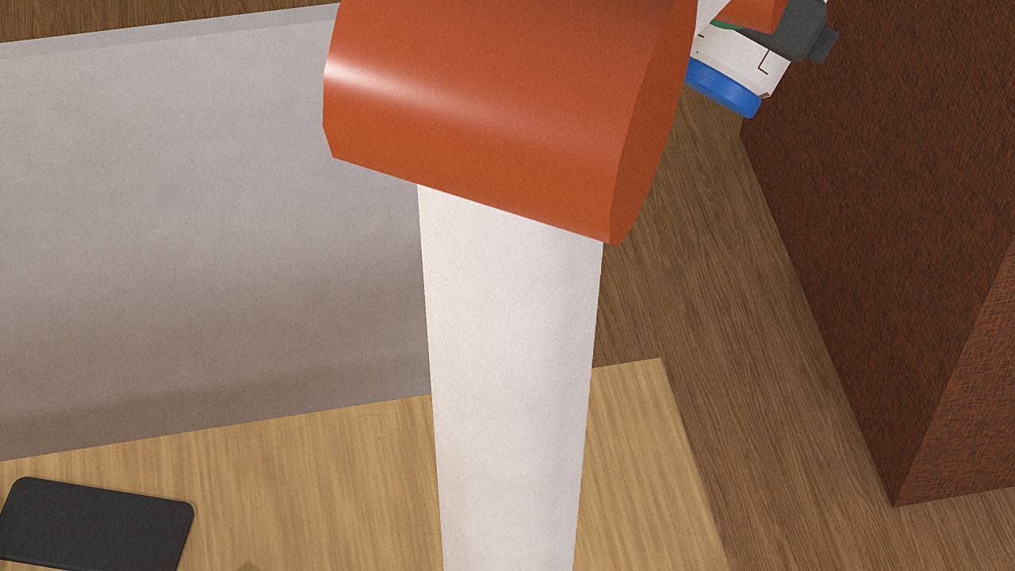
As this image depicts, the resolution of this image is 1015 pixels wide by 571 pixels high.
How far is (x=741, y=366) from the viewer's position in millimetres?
2140

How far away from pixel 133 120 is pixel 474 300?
892 mm

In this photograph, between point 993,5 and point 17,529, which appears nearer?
point 17,529

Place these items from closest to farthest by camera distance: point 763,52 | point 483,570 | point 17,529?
1. point 483,570
2. point 763,52
3. point 17,529

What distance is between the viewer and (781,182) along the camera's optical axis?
224.6 centimetres

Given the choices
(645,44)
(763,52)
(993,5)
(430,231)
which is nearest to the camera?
(645,44)

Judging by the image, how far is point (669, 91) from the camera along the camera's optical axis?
0.46 m

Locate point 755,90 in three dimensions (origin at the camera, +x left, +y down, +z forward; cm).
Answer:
(-16.4, -12.9, 100.8)

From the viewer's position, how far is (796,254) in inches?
87.70

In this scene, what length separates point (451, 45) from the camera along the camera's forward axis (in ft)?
1.37

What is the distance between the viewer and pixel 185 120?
1.34 metres

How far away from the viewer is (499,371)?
0.54 meters

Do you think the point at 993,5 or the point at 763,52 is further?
the point at 993,5

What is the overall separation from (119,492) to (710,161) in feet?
4.55

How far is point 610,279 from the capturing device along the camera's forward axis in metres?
2.23

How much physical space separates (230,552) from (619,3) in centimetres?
84.4

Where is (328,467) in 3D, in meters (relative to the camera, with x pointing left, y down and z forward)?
(0.144, 0.146, 1.223)

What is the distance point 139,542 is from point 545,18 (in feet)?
2.79

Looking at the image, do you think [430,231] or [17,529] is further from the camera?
[17,529]

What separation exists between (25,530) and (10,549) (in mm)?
18

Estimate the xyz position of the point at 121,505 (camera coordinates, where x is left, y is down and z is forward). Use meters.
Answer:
(0.301, 0.172, 1.187)

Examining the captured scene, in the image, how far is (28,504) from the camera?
1186mm

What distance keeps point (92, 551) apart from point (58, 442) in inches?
21.47
